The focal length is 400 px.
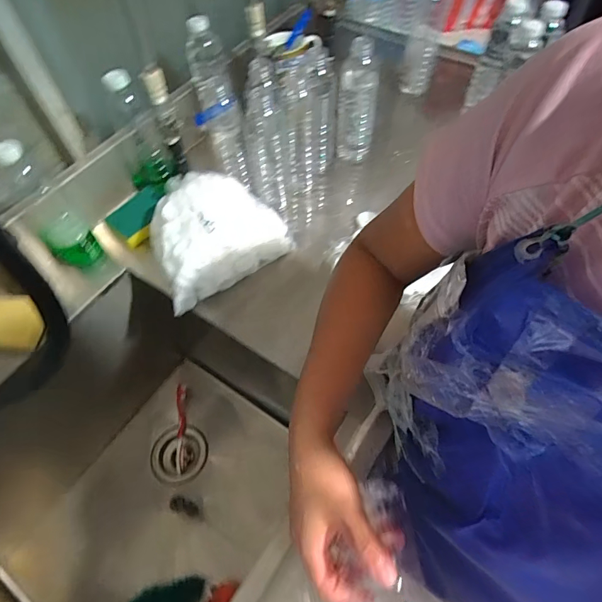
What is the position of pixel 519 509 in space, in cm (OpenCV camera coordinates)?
(13.9, 13.3, 25.8)

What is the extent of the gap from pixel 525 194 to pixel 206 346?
0.819 m

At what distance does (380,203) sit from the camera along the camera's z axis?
726 millimetres

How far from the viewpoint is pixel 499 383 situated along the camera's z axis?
23.2 centimetres

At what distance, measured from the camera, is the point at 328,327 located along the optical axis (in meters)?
0.398

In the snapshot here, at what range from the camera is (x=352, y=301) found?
0.412 m

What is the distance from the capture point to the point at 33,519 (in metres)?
0.788

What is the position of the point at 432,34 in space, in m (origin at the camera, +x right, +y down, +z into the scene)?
(0.346, -0.701, 1.065)

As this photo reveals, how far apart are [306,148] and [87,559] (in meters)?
0.916

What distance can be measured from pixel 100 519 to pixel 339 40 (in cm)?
118.2

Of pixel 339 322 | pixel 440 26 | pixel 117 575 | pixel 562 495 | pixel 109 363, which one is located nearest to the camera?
pixel 562 495

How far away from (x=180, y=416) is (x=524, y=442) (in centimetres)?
76.8

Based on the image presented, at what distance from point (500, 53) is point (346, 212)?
15.80 inches

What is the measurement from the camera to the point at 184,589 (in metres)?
0.718

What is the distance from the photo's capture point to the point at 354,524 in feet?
0.971

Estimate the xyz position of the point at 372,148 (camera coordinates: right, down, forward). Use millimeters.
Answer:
(138, -293, 780)

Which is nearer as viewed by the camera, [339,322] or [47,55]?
[339,322]

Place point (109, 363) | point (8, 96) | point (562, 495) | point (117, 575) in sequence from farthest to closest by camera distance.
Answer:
point (117, 575) → point (109, 363) → point (8, 96) → point (562, 495)

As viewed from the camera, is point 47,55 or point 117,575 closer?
point 47,55

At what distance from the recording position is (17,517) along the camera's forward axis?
2.523 ft

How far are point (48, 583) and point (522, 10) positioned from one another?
4.467 ft

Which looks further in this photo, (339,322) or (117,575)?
(117,575)

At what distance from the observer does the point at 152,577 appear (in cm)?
87.1
